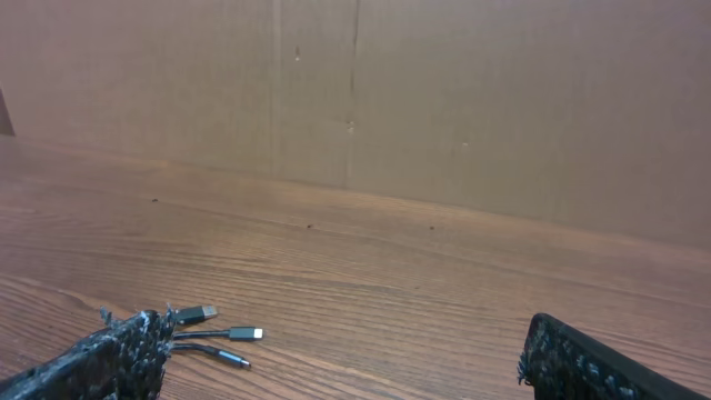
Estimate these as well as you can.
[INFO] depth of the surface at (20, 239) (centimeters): 46
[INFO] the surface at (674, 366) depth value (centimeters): 33
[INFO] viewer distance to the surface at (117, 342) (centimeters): 7
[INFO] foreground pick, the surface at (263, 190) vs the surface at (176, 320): surface at (176, 320)
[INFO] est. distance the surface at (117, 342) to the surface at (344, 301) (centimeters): 33
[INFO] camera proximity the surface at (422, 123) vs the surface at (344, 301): surface at (344, 301)
